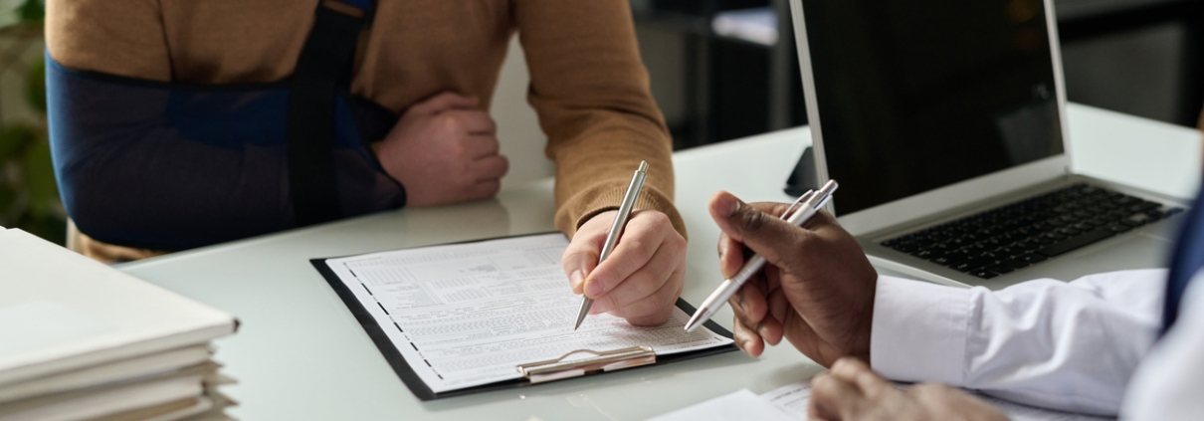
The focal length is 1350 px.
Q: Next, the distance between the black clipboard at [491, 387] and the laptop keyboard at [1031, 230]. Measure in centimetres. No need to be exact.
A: It comes to 56 centimetres.
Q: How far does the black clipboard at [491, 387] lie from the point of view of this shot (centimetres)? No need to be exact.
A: Its depth is about 86 centimetres.
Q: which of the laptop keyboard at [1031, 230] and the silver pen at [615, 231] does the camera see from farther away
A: The laptop keyboard is deeper.
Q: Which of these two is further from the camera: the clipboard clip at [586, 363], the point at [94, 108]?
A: Probably the point at [94, 108].
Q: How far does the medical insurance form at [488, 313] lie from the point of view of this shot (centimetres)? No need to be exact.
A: Its depth is about 96 centimetres.
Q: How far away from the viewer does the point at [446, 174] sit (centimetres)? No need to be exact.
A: It's roughly 125 centimetres from the lens.
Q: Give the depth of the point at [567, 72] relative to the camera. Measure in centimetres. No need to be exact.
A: About 132 centimetres from the camera.
